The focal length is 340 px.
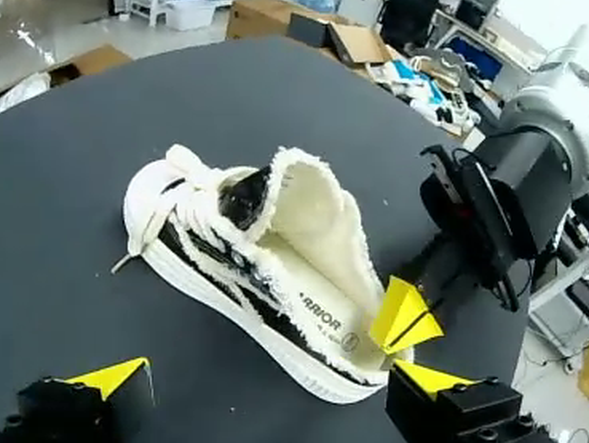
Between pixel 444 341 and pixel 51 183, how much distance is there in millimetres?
418

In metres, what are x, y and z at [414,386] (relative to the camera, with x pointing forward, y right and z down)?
(0.083, 0.035, 0.046)

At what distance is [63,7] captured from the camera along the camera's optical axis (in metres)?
2.32

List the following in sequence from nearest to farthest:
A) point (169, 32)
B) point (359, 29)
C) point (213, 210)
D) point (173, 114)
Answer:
point (213, 210) < point (173, 114) < point (359, 29) < point (169, 32)

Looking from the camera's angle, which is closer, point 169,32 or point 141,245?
point 141,245

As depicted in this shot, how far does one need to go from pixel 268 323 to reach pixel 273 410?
0.215 ft

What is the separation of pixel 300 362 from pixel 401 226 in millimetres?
217

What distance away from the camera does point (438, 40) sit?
3.44 m

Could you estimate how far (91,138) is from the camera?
1.072ft

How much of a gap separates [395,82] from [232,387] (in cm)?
129.5

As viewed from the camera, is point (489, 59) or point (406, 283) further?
point (489, 59)

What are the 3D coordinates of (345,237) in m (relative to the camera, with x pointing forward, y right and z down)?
(0.224, 0.034, 0.010)

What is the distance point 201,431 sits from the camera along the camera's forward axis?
18.6 centimetres

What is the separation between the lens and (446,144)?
0.56 metres

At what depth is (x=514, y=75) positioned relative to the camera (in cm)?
323.1

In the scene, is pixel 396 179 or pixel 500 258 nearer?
pixel 500 258

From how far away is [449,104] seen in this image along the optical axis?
1183 millimetres

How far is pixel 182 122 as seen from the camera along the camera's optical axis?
1.256ft

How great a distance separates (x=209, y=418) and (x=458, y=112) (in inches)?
53.97

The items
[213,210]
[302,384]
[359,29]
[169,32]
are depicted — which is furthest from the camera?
[169,32]

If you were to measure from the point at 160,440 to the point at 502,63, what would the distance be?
4.55m

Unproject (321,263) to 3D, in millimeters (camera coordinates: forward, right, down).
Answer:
(255, 21, 31)

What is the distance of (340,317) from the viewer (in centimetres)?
24.9
